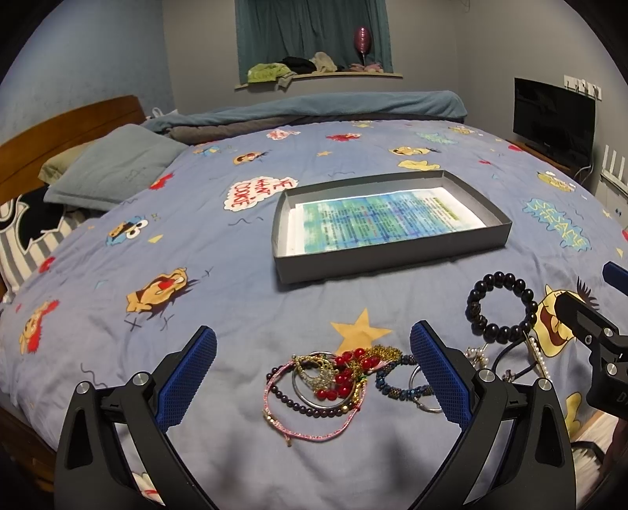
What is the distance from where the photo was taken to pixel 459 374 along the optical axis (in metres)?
0.06

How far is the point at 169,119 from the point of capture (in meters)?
1.03

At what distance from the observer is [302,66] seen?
180.8 centimetres

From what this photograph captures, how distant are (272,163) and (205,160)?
323 mm

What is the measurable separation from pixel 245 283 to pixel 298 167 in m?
0.39

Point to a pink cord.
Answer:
[314, 432]

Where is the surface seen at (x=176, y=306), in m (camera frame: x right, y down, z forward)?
(-0.150, 0.052, 0.231)

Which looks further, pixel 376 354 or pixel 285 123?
pixel 285 123

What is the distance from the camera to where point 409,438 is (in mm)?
133

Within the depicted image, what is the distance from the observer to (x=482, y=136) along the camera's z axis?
75.9cm

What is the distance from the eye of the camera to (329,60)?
1.90 m

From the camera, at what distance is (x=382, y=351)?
0.19 metres

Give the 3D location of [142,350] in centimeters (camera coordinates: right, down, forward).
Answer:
(-18.0, 9.6, 19.4)

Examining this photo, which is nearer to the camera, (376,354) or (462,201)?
(376,354)

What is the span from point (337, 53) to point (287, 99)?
6.168 feet

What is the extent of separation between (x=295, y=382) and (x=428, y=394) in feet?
0.36

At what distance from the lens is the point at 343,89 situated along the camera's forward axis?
190.5 cm

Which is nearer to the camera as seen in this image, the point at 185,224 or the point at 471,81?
the point at 185,224
